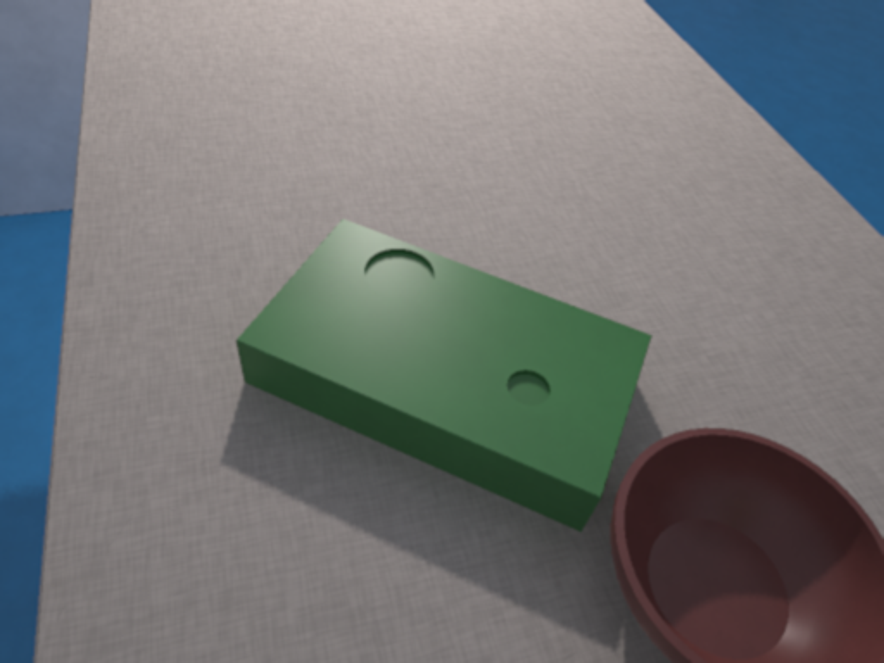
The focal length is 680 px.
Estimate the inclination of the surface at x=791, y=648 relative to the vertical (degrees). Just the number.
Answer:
51
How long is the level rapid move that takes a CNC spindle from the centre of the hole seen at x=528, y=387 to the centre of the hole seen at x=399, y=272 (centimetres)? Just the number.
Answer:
10
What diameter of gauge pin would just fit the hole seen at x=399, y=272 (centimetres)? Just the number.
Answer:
4
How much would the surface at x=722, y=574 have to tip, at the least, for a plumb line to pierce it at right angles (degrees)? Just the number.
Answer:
0
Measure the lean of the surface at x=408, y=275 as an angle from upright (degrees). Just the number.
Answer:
90
